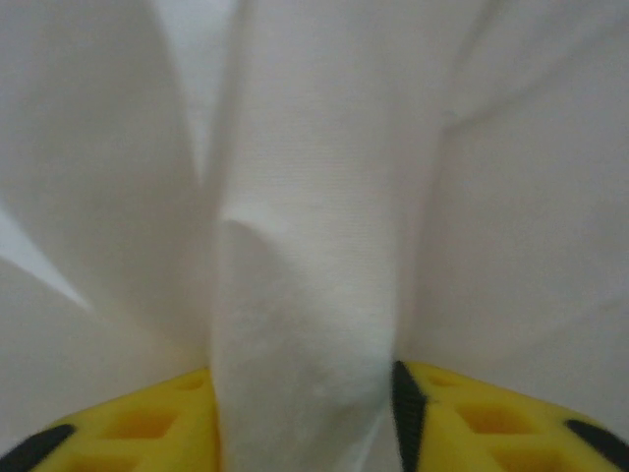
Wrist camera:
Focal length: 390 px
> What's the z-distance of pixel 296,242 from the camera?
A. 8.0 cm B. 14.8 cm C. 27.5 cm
A
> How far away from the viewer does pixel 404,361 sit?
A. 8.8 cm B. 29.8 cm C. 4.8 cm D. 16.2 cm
A
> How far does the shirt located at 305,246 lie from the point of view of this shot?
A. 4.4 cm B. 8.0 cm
B
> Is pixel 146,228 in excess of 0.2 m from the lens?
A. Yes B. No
B
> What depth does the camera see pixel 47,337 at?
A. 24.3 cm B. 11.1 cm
B
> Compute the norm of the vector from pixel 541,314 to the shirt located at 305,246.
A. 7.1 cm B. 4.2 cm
A
